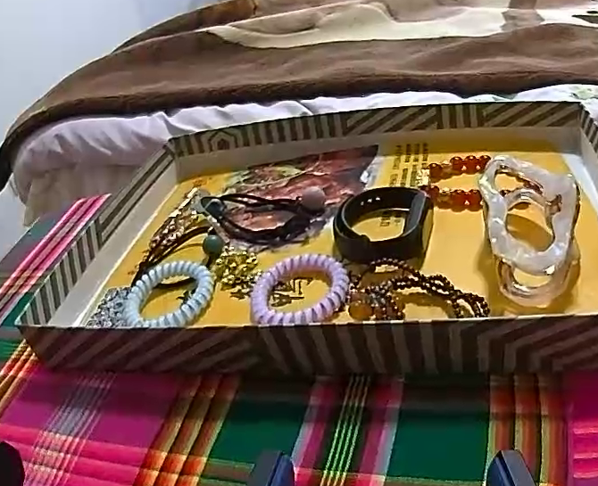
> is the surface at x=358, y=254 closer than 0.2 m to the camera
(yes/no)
No
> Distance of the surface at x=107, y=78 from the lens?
0.861 m
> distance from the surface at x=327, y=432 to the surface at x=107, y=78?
0.813 m
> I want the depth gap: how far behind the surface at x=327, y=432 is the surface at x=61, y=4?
1.394 m
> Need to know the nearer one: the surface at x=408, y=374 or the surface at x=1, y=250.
The surface at x=408, y=374
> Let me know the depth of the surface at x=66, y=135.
0.781 m
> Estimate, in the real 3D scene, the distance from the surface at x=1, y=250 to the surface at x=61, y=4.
0.822 m
